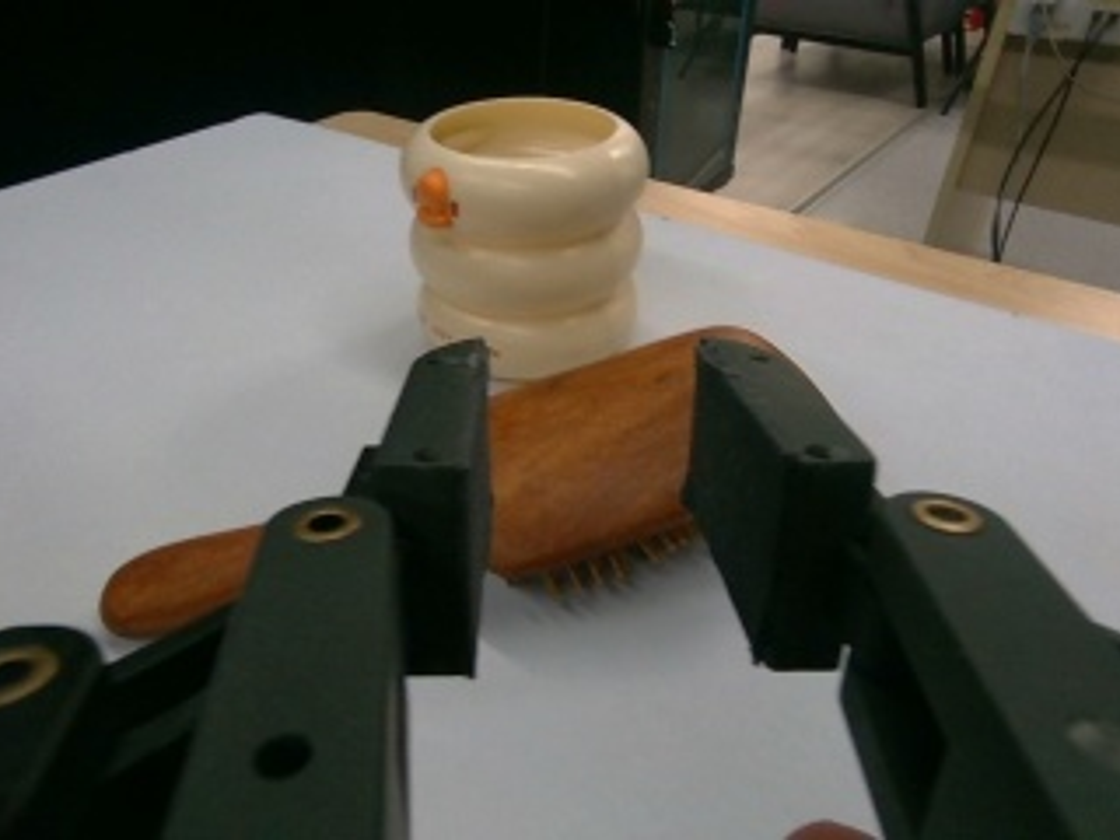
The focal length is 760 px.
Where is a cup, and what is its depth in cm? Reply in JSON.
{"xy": [526, 225], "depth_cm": 29.9}
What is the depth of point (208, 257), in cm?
44.7
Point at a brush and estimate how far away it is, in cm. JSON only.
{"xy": [586, 449], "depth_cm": 24.1}
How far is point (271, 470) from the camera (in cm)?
29.9
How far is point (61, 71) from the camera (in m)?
0.799
